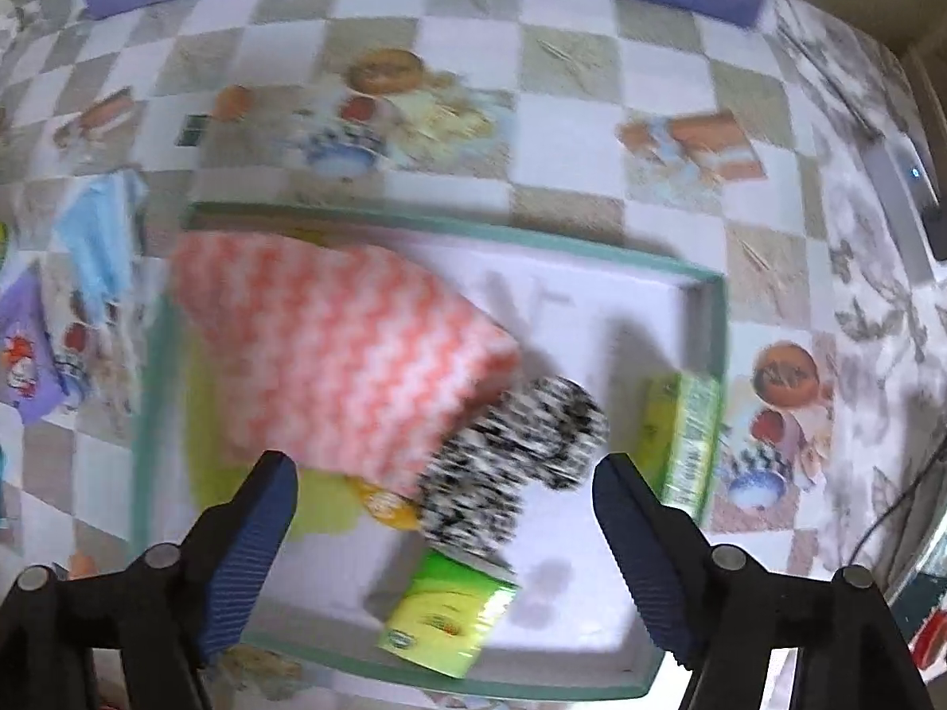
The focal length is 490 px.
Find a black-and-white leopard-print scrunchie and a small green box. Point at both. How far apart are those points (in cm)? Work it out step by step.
Black-and-white leopard-print scrunchie: pixel (548, 428), depth ≈ 20.3 cm
Small green box: pixel (676, 446), depth ≈ 19.1 cm
Difference in the image plane ≈ 5.7 cm
Depth difference = 20.3 − 19.1 = 1.2 cm
Straight-line distance = √(difference in the image plane² + depth difference²) = √(5.7² + 1.2²) = 5.8 cm
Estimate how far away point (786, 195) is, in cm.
25.5
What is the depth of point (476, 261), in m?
0.258
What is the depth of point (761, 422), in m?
0.237
